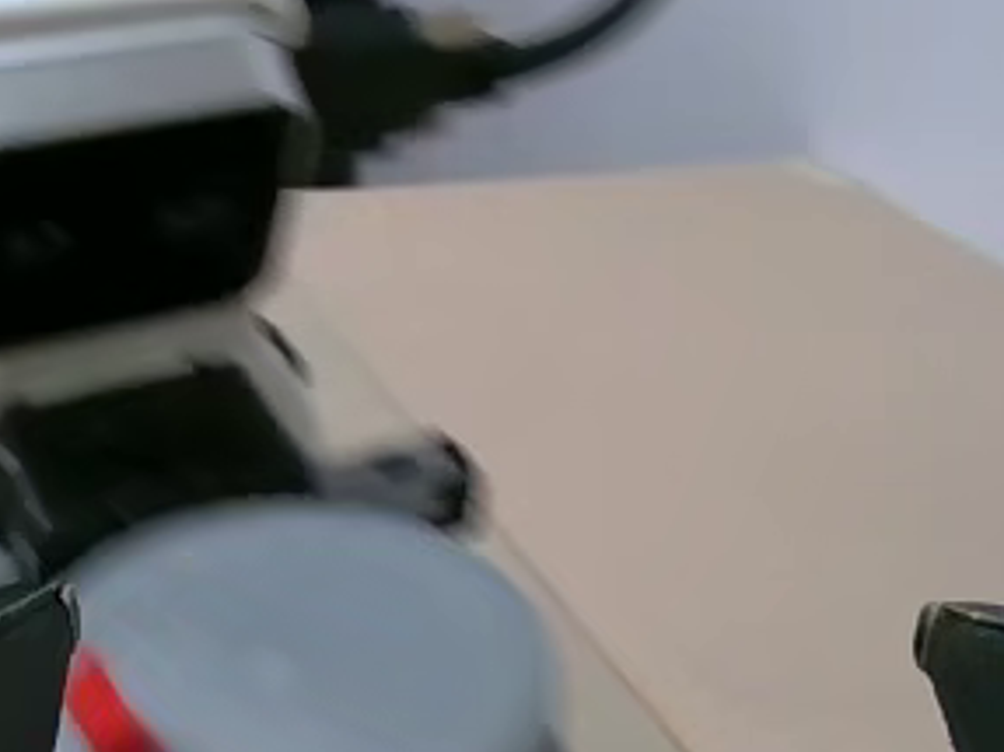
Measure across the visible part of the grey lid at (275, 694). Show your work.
True size ~ 3.8 cm
Endpoints: (110, 676), (548, 724)
Size in the image = sqrt((548 - 110)**2 + (724 - 676)**2) = 441 px
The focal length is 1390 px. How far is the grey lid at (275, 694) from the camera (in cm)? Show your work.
Depth = focal length * true size / size in the image = 1390 * 3.8 / 441 = 12.0 cm
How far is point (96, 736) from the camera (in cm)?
11.2
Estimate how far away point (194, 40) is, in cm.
14.2
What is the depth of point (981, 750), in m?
0.10
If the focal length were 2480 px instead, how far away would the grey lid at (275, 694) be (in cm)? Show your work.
Depth = focal length * true size / size in the image = 2480 * 3.8 / 441 = 21.4 cm
